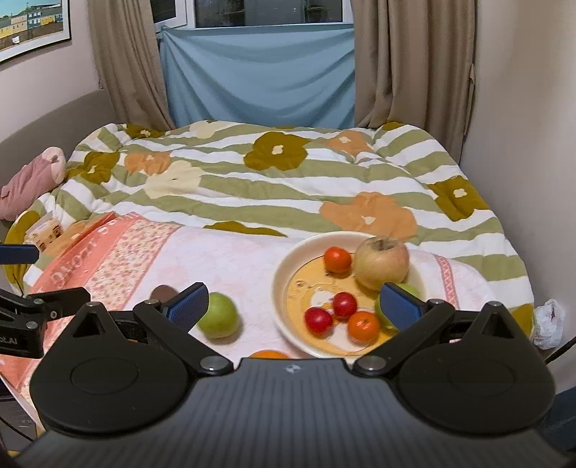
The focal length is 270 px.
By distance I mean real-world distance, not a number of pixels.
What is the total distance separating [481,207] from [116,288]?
3.083 ft

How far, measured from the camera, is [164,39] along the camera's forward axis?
1200 mm

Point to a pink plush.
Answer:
[32, 180]

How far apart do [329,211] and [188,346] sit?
0.71 meters

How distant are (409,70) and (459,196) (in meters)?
0.64

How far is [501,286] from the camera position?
483mm

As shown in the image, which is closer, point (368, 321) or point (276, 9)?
point (368, 321)

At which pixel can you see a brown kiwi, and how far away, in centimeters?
(163,292), 30.5 centimeters

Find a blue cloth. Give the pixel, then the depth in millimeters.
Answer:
[259,79], 1358 millimeters

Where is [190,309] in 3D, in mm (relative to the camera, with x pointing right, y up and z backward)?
(-44, -38, -107)

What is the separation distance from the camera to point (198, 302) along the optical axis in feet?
0.38

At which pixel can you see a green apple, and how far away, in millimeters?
[219, 315], 270 millimeters

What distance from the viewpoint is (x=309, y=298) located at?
12.93 inches

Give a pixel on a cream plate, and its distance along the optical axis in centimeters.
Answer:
(284, 317), 29.6 centimeters

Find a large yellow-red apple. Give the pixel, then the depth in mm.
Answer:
(382, 264), 296 mm

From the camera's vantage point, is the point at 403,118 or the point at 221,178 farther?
the point at 403,118

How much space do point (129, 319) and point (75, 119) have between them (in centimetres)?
156.2

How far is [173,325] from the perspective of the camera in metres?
0.07

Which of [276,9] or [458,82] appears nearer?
[458,82]

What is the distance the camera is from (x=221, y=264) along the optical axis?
0.39 m

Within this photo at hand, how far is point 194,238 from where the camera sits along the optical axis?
43.1 centimetres

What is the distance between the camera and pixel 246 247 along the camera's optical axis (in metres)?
0.41

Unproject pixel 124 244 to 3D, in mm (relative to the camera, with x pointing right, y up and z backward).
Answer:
(-305, -39, -421)
